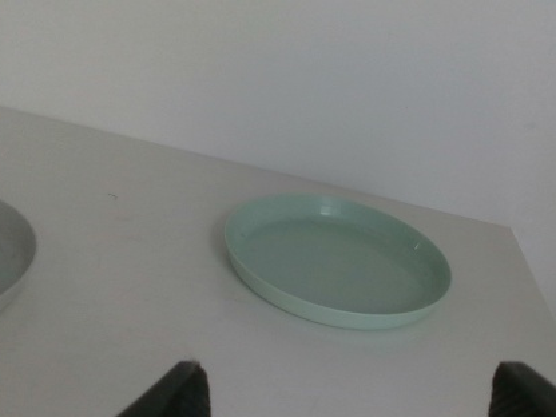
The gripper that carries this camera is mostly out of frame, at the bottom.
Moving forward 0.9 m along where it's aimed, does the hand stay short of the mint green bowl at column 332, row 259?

Nope.

